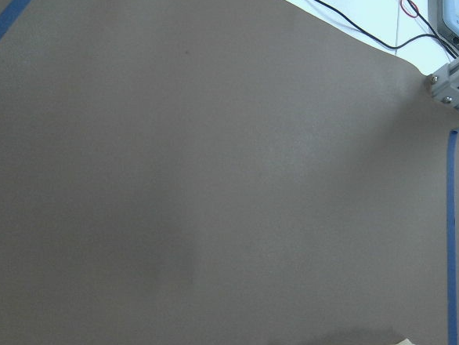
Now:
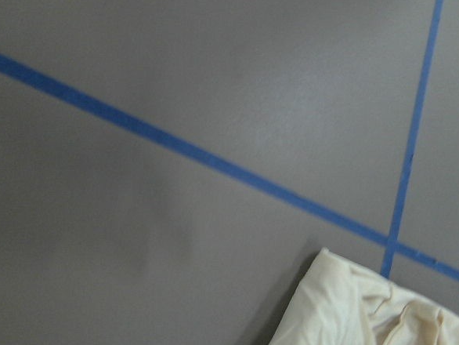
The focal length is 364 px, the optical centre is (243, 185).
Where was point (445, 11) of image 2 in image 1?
[458, 207]
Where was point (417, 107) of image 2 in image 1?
[452, 337]
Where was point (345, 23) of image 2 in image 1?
[355, 265]
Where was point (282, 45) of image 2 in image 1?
[290, 320]
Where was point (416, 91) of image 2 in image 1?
[447, 317]
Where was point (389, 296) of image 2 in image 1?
out of view
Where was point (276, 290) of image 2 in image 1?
out of view
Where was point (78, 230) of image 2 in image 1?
out of view
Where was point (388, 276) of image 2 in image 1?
out of view
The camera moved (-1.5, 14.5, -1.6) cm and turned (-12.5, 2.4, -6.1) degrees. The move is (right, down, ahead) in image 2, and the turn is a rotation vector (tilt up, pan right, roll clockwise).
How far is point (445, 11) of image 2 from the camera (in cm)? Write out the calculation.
Match in image 1: (458, 207)
Lens distortion: small
Without the rotation = (458, 207) rotated by (12.5, -2.4, 6.1) degrees = (439, 149)
Parallax in y = 149 - 11 = 138 px
Pixels from centre = 149 - 185 = -36 px
Depth = (focal length · move down - pixels from centre · move ahead) / parallax = (364 · 14.5 - (-36) · (-1.6)) / 138 = (5278 - 57.6) / 138 = 5220.4 / 138 = 37.8 cm
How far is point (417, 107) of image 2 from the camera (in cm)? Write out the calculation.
Match in image 1: (452, 337)
Lens distortion: small
Without the rotation = (452, 337) rotated by (12.5, -2.4, 6.1) degrees = (407, 266)
Parallax in y = 266 - 107 = 159 px
Pixels from centre = 266 - 185 = 81 px
Depth = (focal length · move down - pixels from centre · move ahead) / parallax = (364 · 14.5 - 81 · (-1.6)) / 159 = (5278 - (-129.6)) / 159 = 5407.6 / 159 = 34.0 cm
